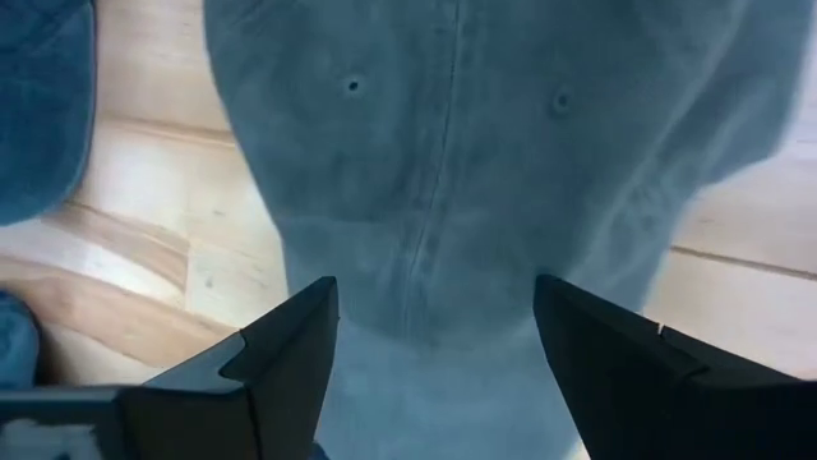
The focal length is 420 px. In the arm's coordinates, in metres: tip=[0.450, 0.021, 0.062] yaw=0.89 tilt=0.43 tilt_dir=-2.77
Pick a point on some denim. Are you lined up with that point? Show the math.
Denim: pixel (487, 139)
Going straight down, the gripper lands at: (475, 275)
Error right in the image ~ 0.002 m
Error up in the image ~ 0.043 m
Image right, in the arm's axes = (cos(yaw), sin(yaw)) = (cos(0.89), sin(0.89)) = (0.629, 0.777)
Image up, in the arm's axes = (-sin(yaw), cos(yaw)) = (-0.777, 0.629)
Move = error right * image right + error up * image up = 0.002 * (0.629, 0.777) + 0.043 * (-0.777, 0.629) = (-0.032, 0.029) m
Target = tip + move = (0.450, 0.021) + (-0.032, 0.029) = (0.418, 0.050) m
Length of the move = sqrt((-0.032)**2 + 0.029**2) = 0.043 m
Lined up (within 0.02 m)? 0.043 >= 0.02, so no
